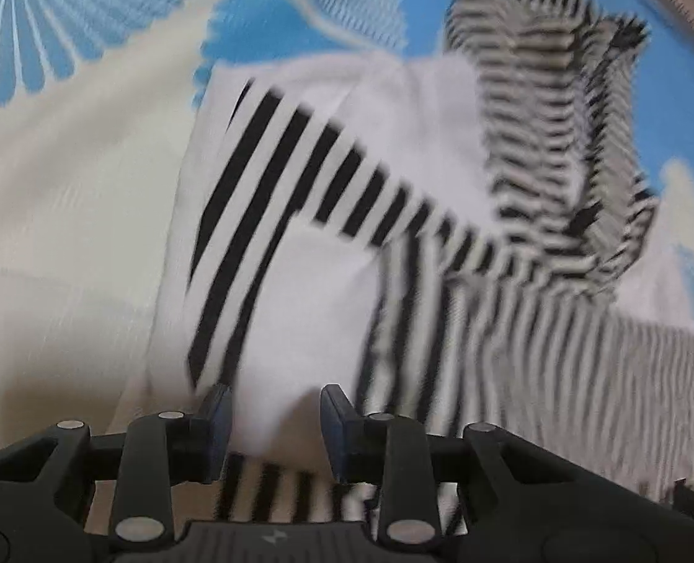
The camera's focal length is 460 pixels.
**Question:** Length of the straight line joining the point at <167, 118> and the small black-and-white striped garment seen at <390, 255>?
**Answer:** roughly 130 mm

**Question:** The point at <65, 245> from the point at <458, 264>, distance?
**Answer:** The distance is about 197 mm.

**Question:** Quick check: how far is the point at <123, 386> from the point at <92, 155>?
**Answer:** That's roughly 107 mm.

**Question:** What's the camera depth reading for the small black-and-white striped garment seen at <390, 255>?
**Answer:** That's 233 mm.

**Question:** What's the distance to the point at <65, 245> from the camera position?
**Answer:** That's 170 mm.

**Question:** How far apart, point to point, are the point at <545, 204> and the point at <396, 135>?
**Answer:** Just about 116 mm.

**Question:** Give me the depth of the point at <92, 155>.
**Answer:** I'd say 184 mm.

